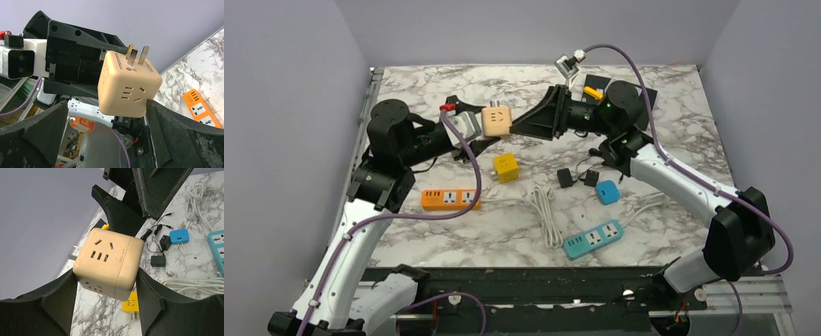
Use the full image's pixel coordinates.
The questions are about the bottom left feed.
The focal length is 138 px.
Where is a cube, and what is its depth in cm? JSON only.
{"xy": [109, 262], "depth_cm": 12.3}
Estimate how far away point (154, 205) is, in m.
0.101
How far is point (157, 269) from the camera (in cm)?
49.2
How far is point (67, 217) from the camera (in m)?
0.692
